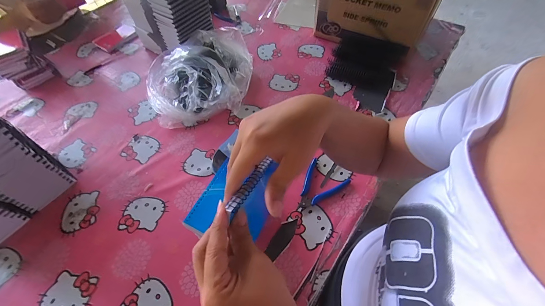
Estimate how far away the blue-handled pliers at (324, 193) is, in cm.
48.8
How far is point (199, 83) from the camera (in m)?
0.556
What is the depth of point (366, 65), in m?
0.648
